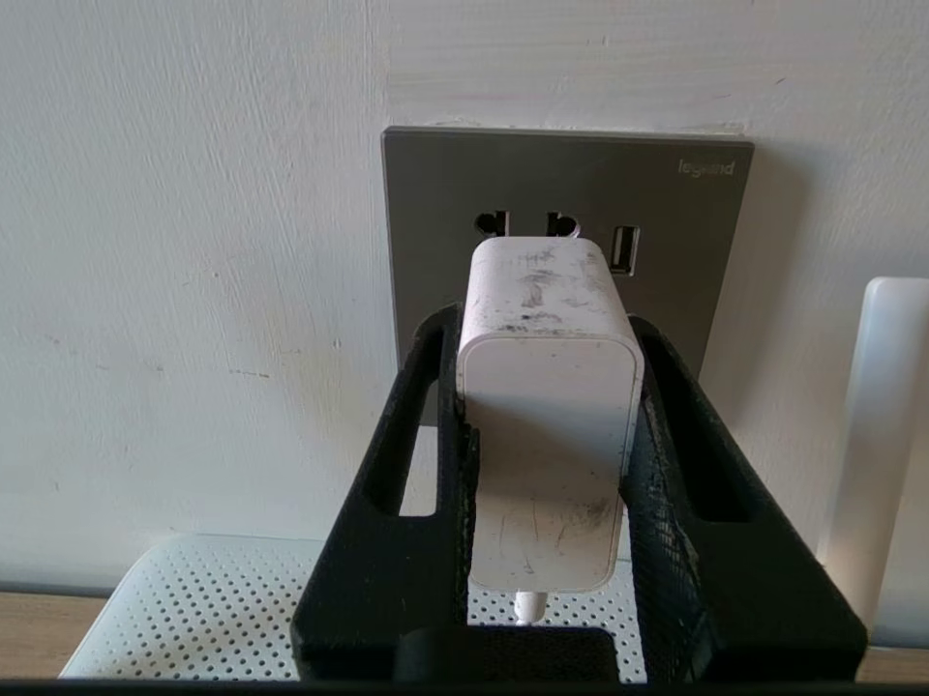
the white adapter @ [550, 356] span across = 1.1 in
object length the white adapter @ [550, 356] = 2.7 in
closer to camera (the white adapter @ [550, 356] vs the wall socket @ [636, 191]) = The white adapter
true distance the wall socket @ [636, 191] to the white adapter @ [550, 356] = 3.1 in
